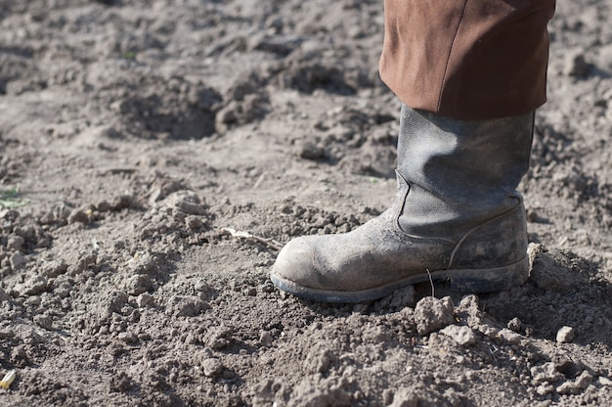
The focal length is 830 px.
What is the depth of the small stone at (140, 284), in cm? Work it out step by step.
Edges: (124, 285), (153, 285)
Physical span ≈ 9.1 cm
Span in pixels = 153 − 124 = 29 px
Depth = focal length × physical span / span in pixels = 830 × 9.1 / 29 = 260.4 cm
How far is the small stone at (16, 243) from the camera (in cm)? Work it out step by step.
Edges: (6, 242), (24, 242)
Physical span ≈ 6.3 cm
Span in pixels = 24 − 6 = 18 px
Depth = focal length × physical span / span in pixels = 830 × 6.3 / 18 = 290.5 cm
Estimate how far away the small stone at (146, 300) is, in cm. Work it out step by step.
Edges: (135, 299), (154, 299)
Physical span ≈ 5.9 cm
Span in pixels = 154 − 135 = 19 px
Depth = focal length × physical span / span in pixels = 830 × 5.9 / 19 = 257.7 cm
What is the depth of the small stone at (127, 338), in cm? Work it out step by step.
Edges: (117, 338), (136, 336)
Physical span ≈ 5.5 cm
Span in pixels = √((136 − 117)² + (338 − 336)²) = 19 px
Depth = focal length × physical span / span in pixels = 830 × 5.5 / 19 = 240.3 cm
